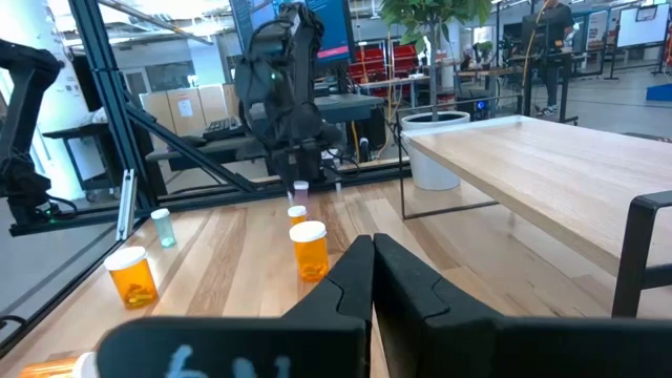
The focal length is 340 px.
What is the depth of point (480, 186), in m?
0.302
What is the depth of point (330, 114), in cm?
110.1
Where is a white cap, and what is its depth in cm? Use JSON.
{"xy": [309, 231], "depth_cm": 42.4}
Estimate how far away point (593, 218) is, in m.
0.203
